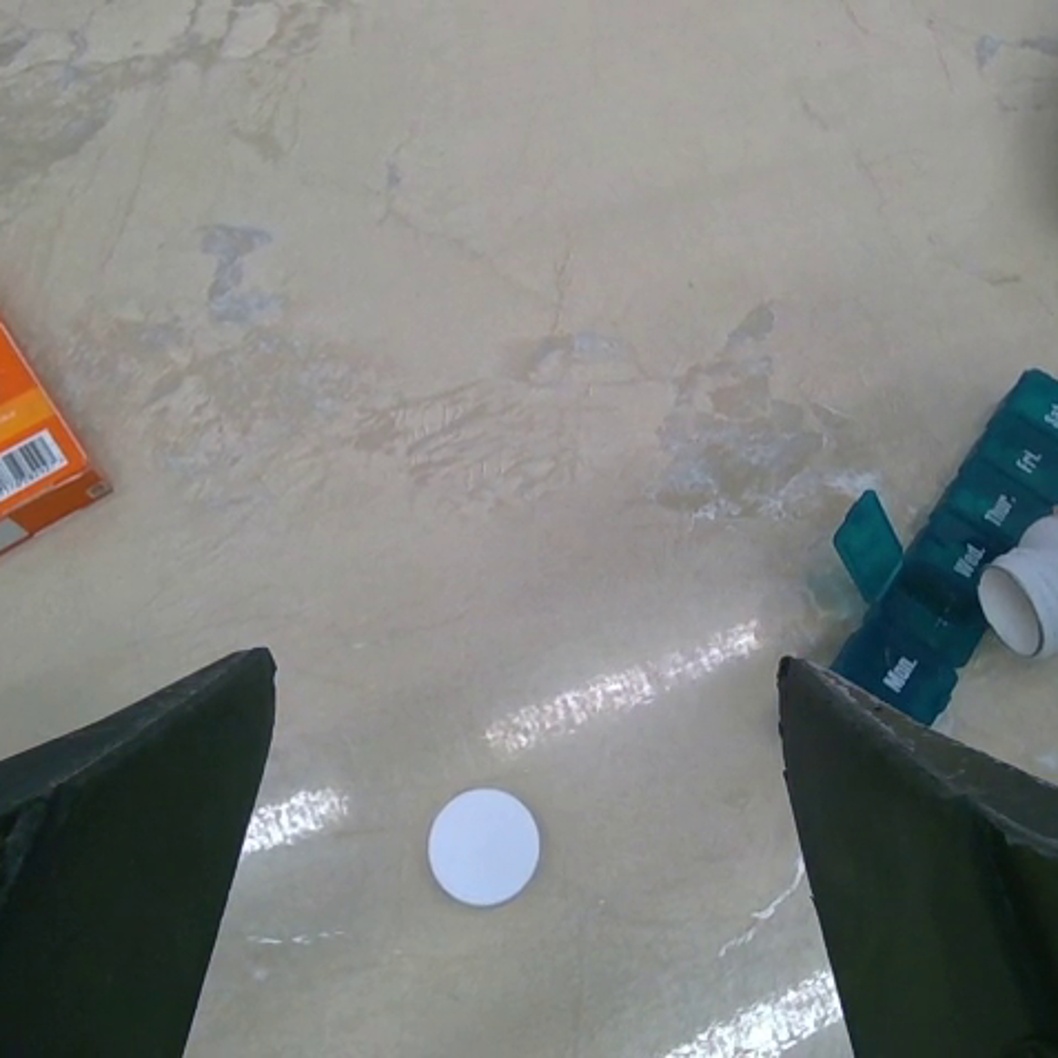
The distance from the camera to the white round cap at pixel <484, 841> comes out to 12 in.
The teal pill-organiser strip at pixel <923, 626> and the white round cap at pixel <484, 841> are 7 in apart.
